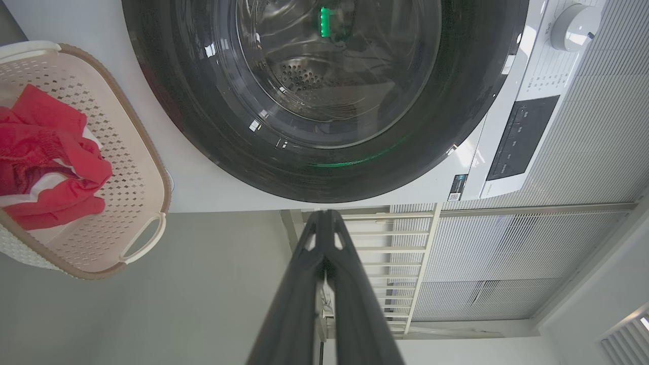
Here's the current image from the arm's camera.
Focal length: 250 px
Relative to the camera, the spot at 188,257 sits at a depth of 29.5 in.
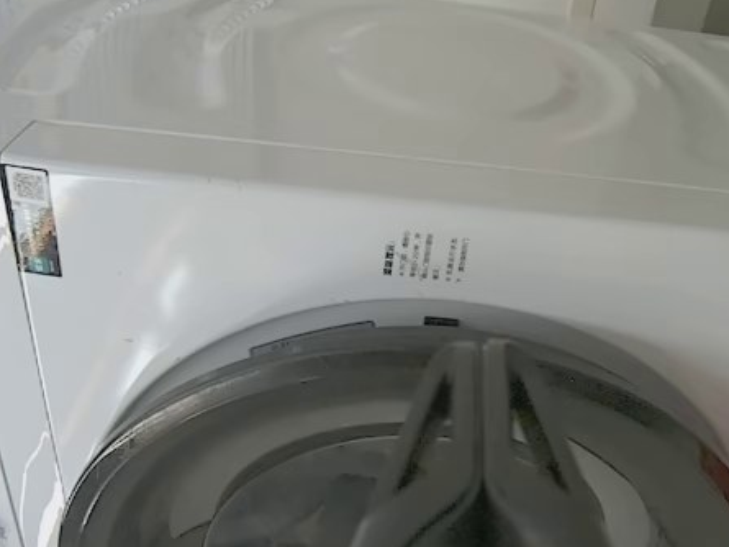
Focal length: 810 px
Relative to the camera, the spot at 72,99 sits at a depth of 20.6 in.
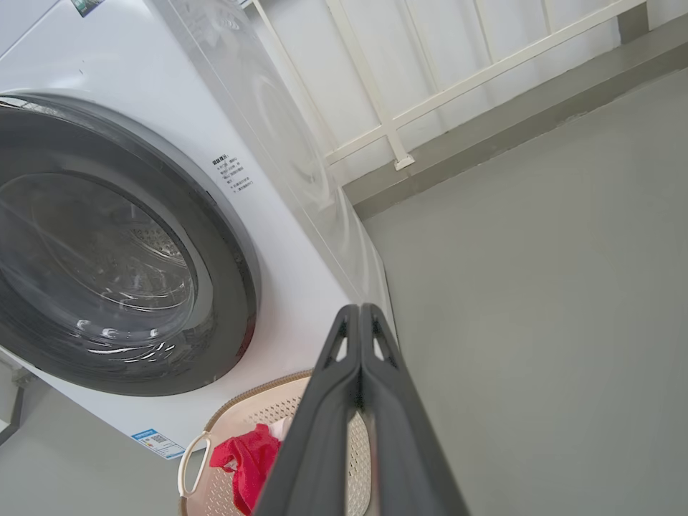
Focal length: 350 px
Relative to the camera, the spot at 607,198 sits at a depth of 31.1 in.
